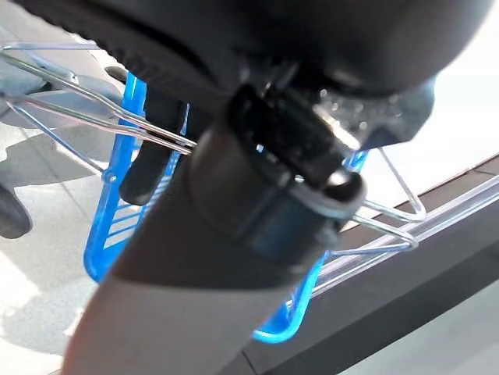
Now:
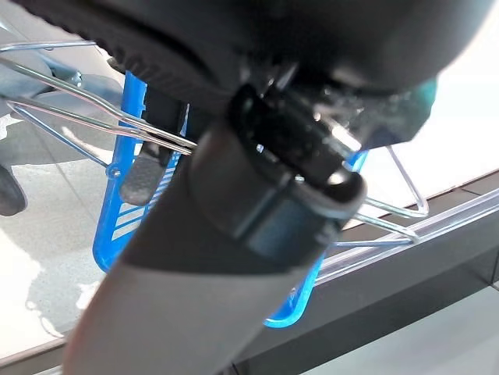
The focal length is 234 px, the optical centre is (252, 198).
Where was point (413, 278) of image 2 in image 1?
[437, 268]
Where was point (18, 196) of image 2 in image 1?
[22, 217]
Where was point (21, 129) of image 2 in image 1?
[21, 149]
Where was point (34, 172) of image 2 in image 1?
[38, 191]
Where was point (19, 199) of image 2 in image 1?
[24, 220]
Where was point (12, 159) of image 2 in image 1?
[14, 181]
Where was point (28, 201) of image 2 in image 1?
[33, 222]
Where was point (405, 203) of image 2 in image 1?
[419, 191]
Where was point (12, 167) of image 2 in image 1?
[15, 188]
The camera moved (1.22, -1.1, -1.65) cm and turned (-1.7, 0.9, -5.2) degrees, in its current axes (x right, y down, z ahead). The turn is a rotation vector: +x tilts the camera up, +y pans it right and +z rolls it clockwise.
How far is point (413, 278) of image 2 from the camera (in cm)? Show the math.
Match in image 1: (437, 268)
Lens distortion: small
Without the rotation = (437, 268) rotated by (1.7, -0.9, 5.2) degrees = (423, 276)
Shift in x = 423 - 413 = 10 px
Pixels from centre = 423 - 252 = 171 px
Depth = (focal length × move right - pixels from centre × move ahead) / shift = (234 × 1.22 - 171 × (-1.65)) / 10 = (285.48 - (-282.15)) / 10 = 567.63 / 10 = 56.8 cm
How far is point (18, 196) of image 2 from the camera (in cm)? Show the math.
Match in image 1: (22, 217)
Lens distortion: small
Without the rotation = (22, 217) rotated by (1.7, -0.9, 5.2) degrees = (14, 189)
Shift in y = 189 - 196 = -7 px, too small to triangulate
Depth by eye ≈ 43.2 cm
